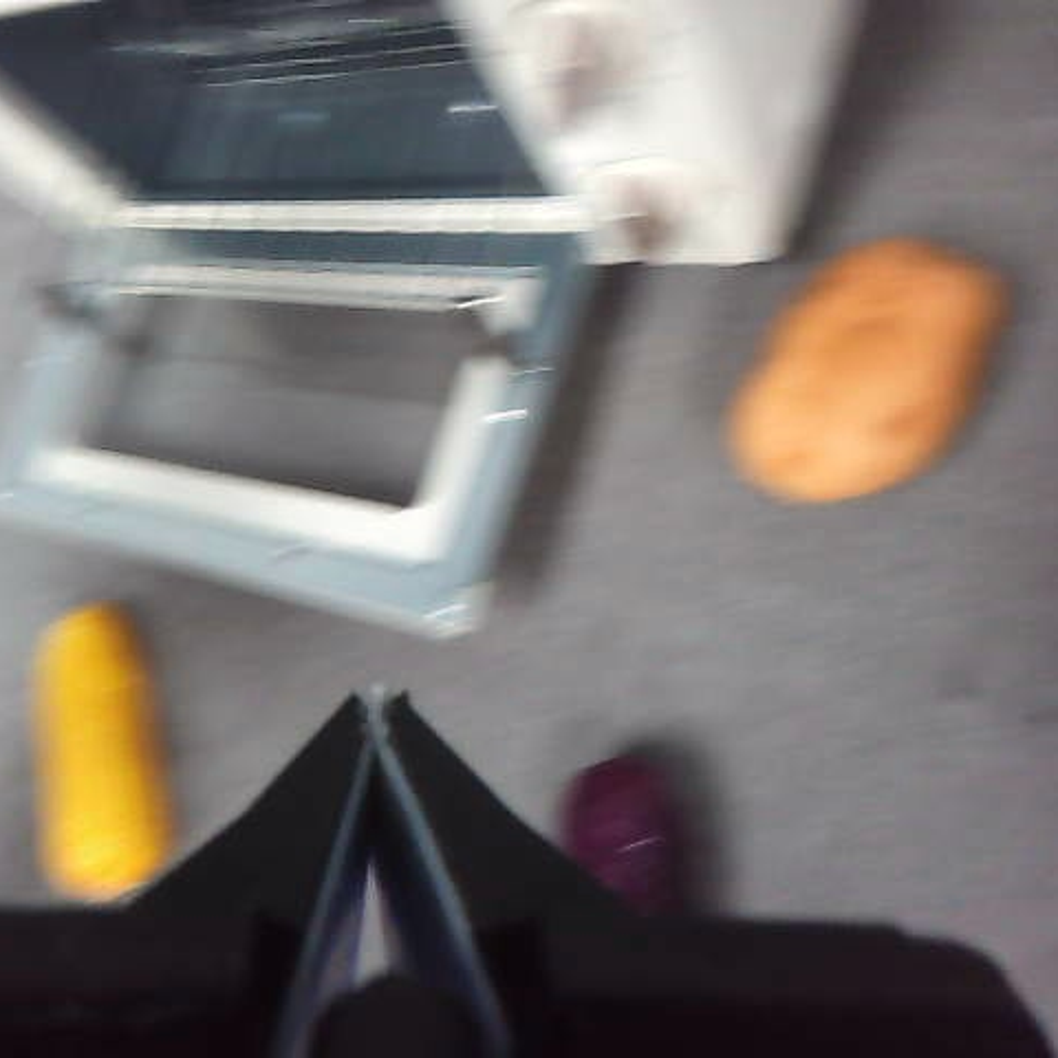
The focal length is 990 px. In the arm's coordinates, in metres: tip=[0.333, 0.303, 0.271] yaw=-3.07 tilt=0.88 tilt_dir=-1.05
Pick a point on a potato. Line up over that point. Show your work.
Potato: at (867, 366)
Going straight down, the gripper lands at: (727, 858)
Offset right in the image: about 0.070 m
Offset up in the image: about 0.138 m
Image right, in the arm's axes = (cos(yaw), sin(yaw)) = (cos(-3.07), sin(-3.07)) = (-0.997, -0.072)
Image up, in the arm's axes = (-sin(yaw), cos(yaw)) = (0.072, -0.997)
Move = offset right * image right + offset up * image up = 0.070 * (-0.997, -0.072) + 0.138 * (0.072, -0.997) = (-0.060, -0.143) m
New position = tip + move = (0.333, 0.303) + (-0.060, -0.143) = (0.273, 0.160) m
Length of the move = sqrt((-0.060)^2 + (-0.143)^2) = 0.155 m
Lined up already (within 0.02 m)? 0.155 >= 0.02, so no
